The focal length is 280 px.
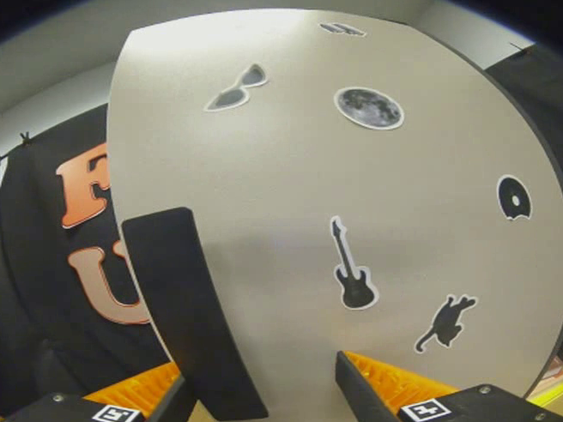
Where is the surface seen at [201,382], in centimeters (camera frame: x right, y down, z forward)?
(-3.8, 9.1, 10.1)

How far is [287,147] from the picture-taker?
0.149 m

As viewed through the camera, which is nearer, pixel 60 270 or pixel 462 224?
pixel 462 224

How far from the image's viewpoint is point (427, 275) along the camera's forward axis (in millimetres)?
144

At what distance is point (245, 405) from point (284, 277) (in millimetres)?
81

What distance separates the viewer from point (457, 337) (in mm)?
139

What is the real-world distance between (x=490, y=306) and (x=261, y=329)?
6.41 inches

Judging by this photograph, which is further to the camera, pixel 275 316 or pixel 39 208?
pixel 39 208

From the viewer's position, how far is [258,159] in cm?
14.6

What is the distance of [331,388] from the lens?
131 millimetres

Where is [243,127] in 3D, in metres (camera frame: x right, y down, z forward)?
(-0.021, -0.055, 0.149)

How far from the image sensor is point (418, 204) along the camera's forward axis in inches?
5.87

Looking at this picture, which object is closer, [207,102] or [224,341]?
[224,341]

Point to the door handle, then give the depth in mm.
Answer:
[190,315], 101 mm

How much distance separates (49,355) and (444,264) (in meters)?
0.872

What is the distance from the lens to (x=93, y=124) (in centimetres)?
63.2

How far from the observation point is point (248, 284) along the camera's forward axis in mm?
137

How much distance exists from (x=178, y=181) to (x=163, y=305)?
0.249ft
